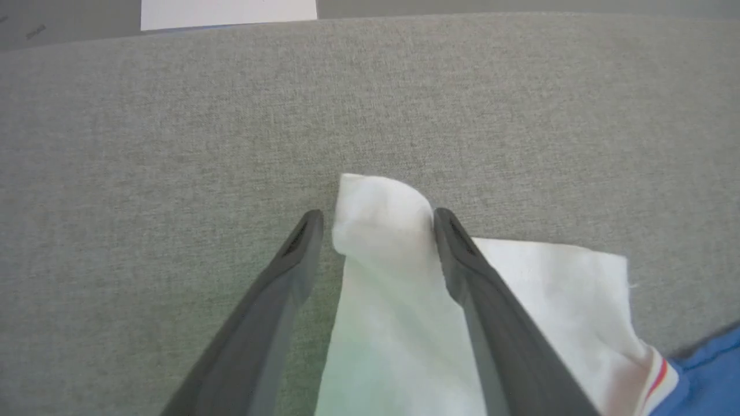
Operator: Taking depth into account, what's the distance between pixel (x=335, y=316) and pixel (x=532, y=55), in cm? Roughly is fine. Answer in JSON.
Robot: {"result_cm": 16}
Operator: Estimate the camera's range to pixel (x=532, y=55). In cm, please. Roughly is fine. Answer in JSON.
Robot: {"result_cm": 14}
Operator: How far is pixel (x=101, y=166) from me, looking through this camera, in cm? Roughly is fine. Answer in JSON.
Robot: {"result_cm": 11}
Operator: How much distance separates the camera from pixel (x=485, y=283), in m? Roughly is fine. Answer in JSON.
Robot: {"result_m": 0.07}
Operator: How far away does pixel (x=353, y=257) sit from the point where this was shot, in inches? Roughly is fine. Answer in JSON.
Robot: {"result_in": 5}
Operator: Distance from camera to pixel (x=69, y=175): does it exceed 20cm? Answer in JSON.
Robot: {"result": false}
